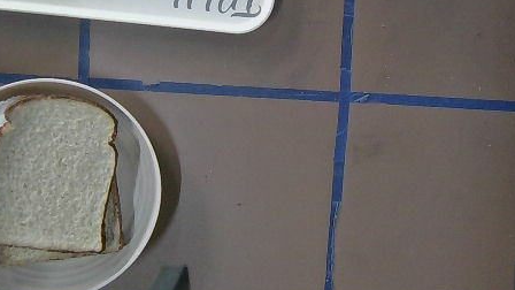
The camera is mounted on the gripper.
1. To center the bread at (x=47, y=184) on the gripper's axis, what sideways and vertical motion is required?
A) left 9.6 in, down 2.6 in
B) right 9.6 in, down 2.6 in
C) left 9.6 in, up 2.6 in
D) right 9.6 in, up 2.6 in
A
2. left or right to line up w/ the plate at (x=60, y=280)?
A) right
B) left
B
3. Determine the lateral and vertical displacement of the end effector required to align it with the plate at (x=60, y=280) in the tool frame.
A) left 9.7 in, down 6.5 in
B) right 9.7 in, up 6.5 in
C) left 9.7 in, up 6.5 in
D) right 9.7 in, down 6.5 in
A
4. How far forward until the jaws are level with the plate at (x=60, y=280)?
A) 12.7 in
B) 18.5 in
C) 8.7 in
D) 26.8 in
A
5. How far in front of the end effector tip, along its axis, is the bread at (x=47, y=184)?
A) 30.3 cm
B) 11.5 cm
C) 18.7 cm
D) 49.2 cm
A
